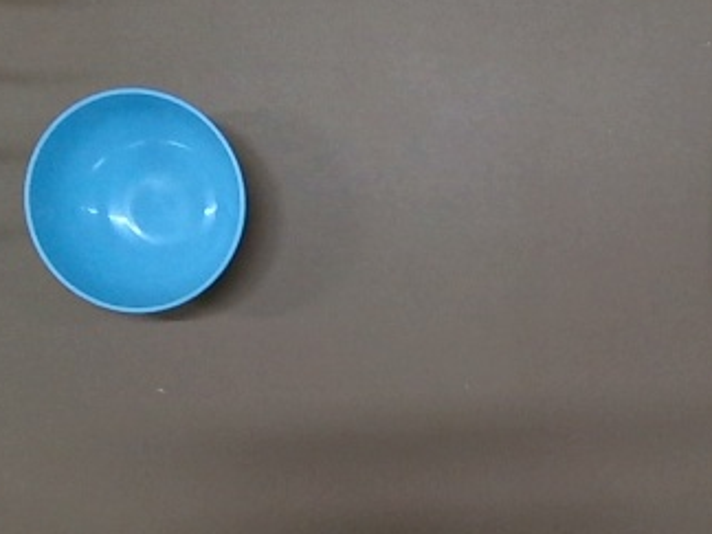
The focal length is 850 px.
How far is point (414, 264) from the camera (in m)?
0.564
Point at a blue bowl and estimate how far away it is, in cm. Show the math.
Location: (135, 185)
Endpoints: (56, 122), (214, 280)
Size in pixels = √((214 - 56)² + (280 - 122)²) = 223 px
Physical size ≈ 13.4 cm
Distance = focal length · physical size / size in pixels = 850 · 13.4 / 223 = 51.1 cm
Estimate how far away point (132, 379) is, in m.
0.574
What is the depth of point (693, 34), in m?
0.548
